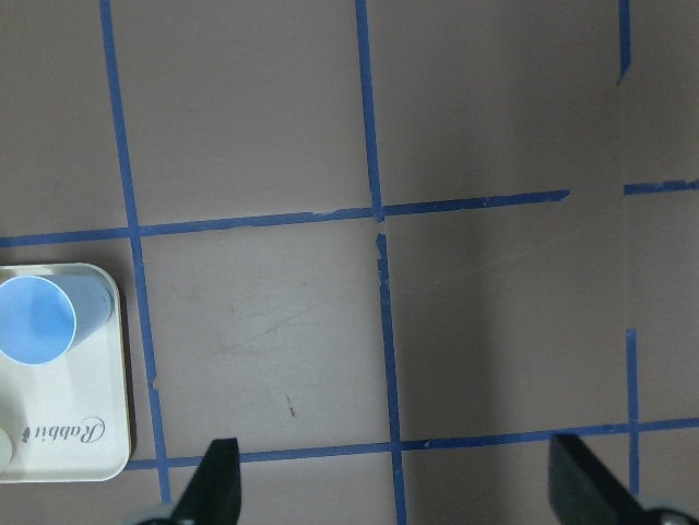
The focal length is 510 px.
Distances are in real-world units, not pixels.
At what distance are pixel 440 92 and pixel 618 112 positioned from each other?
0.558ft

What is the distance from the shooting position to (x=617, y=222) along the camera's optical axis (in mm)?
491

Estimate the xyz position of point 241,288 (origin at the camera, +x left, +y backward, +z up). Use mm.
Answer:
(110, -503, -23)

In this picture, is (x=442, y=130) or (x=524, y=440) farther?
(x=524, y=440)

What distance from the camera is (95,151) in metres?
0.490

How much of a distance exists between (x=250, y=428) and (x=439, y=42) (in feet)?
1.382

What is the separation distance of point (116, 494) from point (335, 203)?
14.90 inches

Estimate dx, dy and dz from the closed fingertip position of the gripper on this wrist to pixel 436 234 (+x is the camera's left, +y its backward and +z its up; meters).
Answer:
(-0.069, -0.334, 0.087)

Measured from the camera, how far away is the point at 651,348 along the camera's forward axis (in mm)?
503

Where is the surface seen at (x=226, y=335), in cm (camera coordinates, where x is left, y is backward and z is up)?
(12.6, -50.8, -7.1)

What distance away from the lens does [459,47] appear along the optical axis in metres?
0.476

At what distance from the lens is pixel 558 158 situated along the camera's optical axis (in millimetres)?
485

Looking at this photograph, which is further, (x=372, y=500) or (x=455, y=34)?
(x=372, y=500)

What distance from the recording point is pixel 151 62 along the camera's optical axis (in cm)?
48.1

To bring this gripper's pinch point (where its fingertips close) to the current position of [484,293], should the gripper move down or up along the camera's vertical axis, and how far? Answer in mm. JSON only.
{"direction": "up", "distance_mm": 29}

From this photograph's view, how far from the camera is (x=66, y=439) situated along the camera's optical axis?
518mm

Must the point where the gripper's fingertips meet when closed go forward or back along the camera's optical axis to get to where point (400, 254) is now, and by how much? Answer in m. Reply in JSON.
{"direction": "forward", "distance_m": 0.337}

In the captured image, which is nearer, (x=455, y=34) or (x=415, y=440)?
(x=455, y=34)

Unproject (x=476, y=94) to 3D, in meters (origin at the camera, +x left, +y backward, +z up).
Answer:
(-0.118, -0.480, 0.161)

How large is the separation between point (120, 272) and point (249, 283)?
128 millimetres

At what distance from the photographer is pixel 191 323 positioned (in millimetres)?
507

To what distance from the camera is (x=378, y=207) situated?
49.2 cm

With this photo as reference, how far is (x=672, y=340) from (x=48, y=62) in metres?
0.665

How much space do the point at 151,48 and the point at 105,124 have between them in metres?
0.084

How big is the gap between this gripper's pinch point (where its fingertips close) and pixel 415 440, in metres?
0.380
